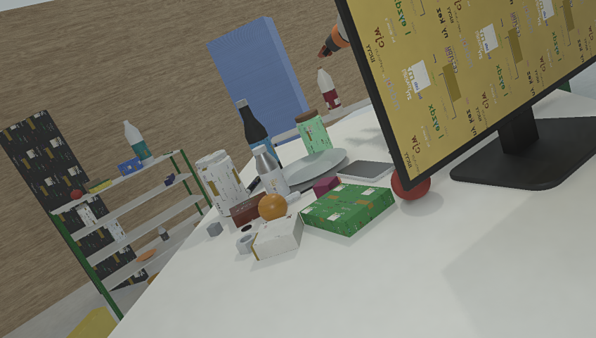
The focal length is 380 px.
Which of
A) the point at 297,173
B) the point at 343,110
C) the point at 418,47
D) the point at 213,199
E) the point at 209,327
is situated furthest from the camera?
the point at 343,110

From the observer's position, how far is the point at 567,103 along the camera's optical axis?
705mm

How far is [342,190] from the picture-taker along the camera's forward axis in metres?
0.687

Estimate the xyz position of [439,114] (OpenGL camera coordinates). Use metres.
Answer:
(0.183, 0.071, -0.486)

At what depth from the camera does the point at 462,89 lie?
50.1 cm

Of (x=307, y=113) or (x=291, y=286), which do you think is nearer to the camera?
(x=291, y=286)

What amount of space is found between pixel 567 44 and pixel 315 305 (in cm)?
56.1

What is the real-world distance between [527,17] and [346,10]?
1.029 ft

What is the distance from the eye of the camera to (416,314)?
0.378 m

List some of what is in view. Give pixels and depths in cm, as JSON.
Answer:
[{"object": "box", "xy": [277, 236], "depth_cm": 61.1}, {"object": "phone", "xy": [366, 170], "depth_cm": 78.6}, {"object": "jar", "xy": [313, 132], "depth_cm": 103.1}]

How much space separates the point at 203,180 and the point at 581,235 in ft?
2.343

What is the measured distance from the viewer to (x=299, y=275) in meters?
0.534

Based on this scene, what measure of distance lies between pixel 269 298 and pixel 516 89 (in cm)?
46.3

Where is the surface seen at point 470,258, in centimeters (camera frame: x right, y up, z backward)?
(19.4, -10.0, -42.2)

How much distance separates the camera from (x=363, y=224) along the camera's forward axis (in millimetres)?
587

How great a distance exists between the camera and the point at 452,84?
1.615 feet

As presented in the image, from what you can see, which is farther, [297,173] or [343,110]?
[343,110]

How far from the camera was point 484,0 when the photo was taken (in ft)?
1.662
